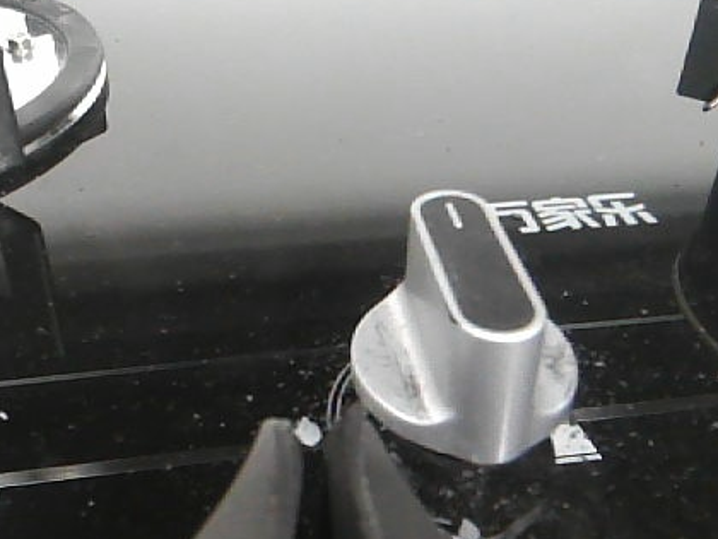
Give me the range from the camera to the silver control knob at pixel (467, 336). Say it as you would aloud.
thirteen centimetres
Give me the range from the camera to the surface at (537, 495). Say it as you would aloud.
sixteen centimetres
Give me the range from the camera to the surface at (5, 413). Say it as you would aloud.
seventeen centimetres
